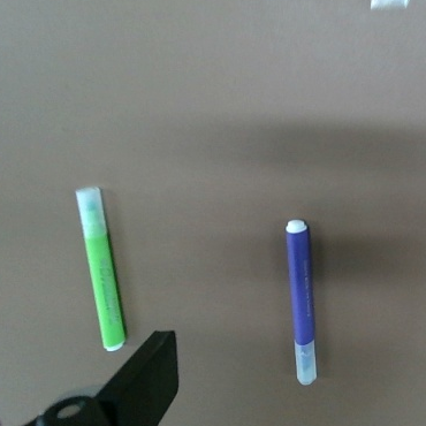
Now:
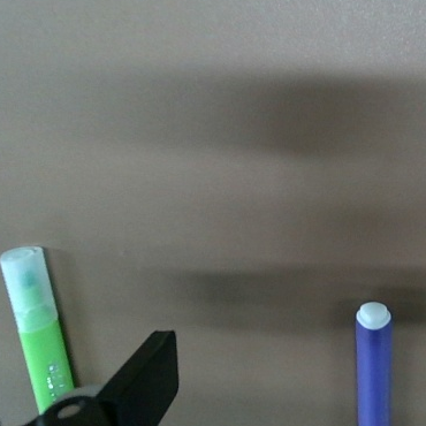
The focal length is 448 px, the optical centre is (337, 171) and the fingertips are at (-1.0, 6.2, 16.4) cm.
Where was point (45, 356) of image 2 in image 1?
[98, 253]
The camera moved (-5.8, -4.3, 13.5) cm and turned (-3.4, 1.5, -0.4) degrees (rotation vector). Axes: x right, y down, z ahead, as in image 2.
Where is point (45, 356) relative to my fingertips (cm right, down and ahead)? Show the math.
Match in image 1: (98, 253)
Lens distortion: small
Without the rotation = (98, 253) rotated by (3.4, -1.5, 0.4) degrees = (84, 225)
Shift in y = 225 - 356 = -131 px
Pixels from centre = 225 - 171 = 54 px
Depth = (focal length × move down - pixels from centre × move ahead) / shift = (448 × (-4.3) - 54 × 13.5) / (-131) = (-1926.4 - 729) / (-131) = -2655.4 / (-131) = 20.3 cm
Right of the camera ≈ -13.4 cm
Down from the camera ≈ 8.5 cm
Offset = (right, down, depth) - fingertips = (-13.4, 8.5, 20.3) - (-1.0, 6.2, 16.4) = (-12.4, 2.3, 3.9) cm
Between the fingers? no
